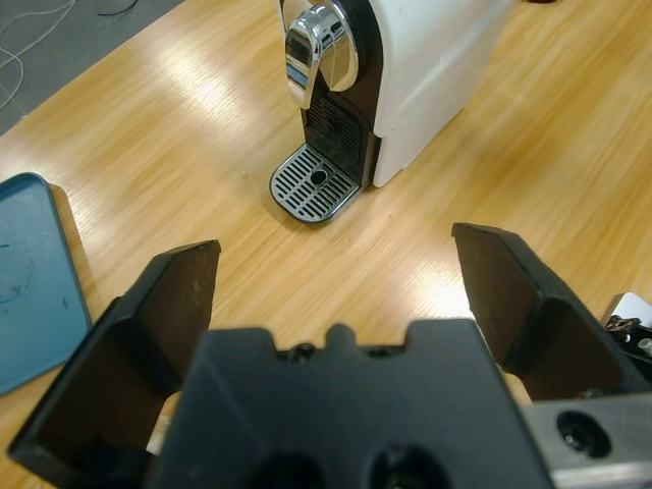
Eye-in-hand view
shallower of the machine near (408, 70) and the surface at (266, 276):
the machine near (408, 70)
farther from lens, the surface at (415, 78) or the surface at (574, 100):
the surface at (574, 100)
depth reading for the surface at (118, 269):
33.1cm
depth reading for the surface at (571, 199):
35.2cm
